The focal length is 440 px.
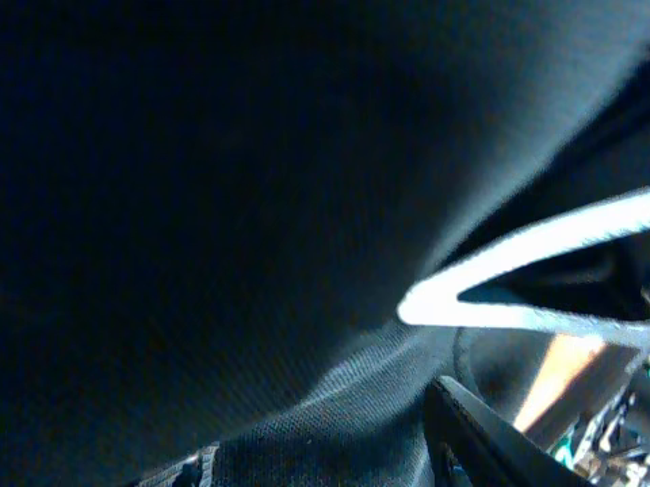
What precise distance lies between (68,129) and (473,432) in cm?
8.1

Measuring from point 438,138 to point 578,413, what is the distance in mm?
403

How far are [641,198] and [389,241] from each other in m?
0.05

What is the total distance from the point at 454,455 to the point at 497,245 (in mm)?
43

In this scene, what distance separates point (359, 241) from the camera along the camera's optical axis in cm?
8.9

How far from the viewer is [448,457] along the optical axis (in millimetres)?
82

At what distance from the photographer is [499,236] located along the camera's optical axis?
94 millimetres

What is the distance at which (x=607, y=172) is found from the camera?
0.09 m

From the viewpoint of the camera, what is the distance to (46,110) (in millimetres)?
69

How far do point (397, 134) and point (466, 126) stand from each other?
0.046 ft

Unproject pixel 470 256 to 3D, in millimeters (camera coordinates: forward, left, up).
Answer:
(96, -32, -3)

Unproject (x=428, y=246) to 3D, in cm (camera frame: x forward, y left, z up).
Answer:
(9.5, -2.2, -0.1)

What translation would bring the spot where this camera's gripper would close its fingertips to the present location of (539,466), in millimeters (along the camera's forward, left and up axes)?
(-37, -31, 4)

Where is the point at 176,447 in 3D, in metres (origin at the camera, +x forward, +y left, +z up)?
(0.073, 0.025, -0.034)

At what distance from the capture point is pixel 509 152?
0.303ft

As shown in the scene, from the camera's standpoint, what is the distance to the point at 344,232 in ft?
0.29

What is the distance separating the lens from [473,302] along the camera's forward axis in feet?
0.33

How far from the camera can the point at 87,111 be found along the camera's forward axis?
0.07 meters
